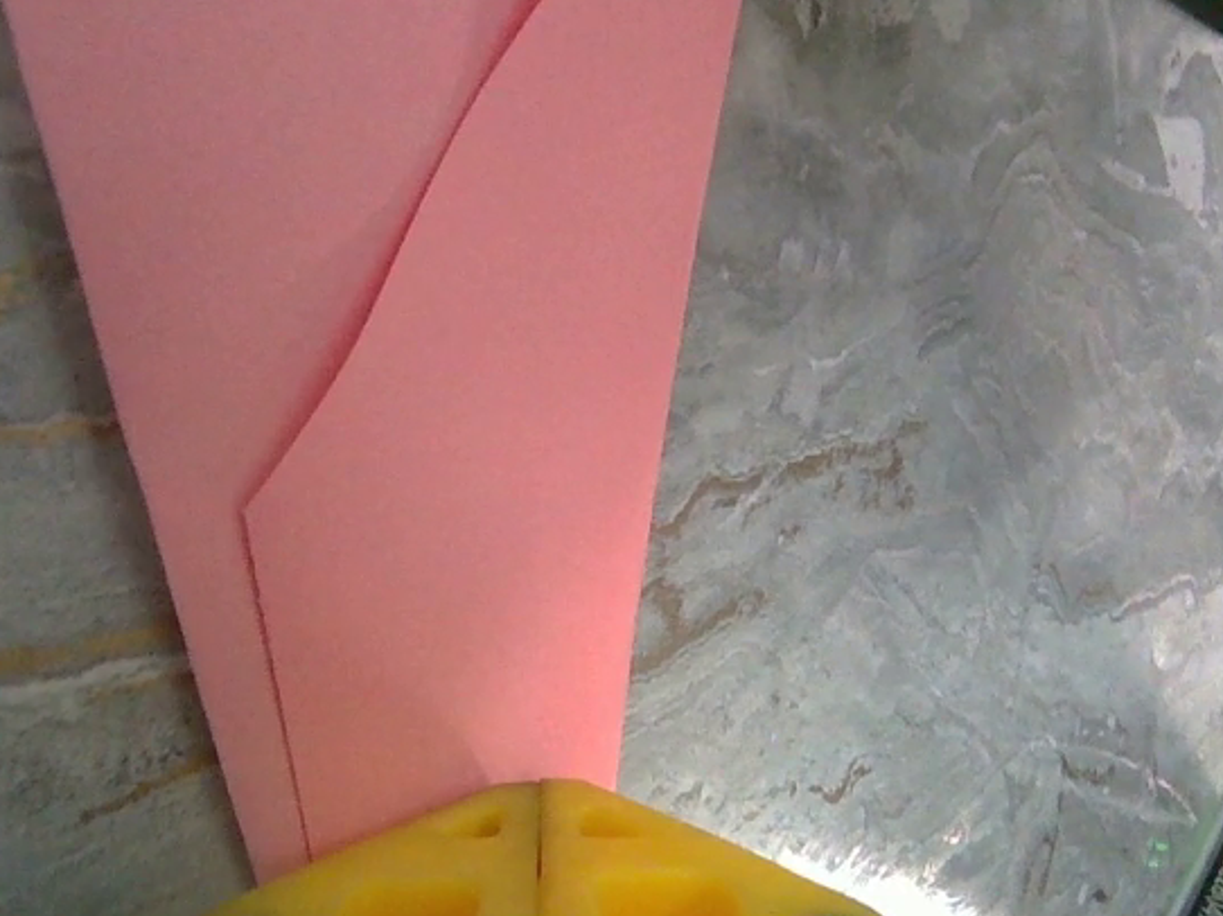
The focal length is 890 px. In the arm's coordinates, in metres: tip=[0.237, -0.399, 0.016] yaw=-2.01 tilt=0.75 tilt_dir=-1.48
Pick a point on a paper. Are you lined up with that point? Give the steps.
Paper: pixel (441, 409)
Going straight down, the gripper lands at: (518, 825)
Gap right in the image ≈ -0.010 m
Gap up in the image ≈ 0.044 m
Image right, in the arm's axes = (cos(yaw), sin(yaw)) = (cos(-2.01), sin(-2.01)) = (-0.425, -0.905)
Image up, in the arm's axes = (-sin(yaw), cos(yaw)) = (0.905, -0.425)
Move = gap right · image right + gap up · image up = -0.010 · (-0.425, -0.905) + 0.044 · (0.905, -0.425) = (0.044, -0.010) m
Goal = tip + move = (0.237, -0.399) + (0.044, -0.010) = (0.281, -0.409) m
Length of the move = √(0.044² + (-0.010)²) = 0.045 m
Lined up (within 0.02 m)? 0.045 ≥ 0.02, so no
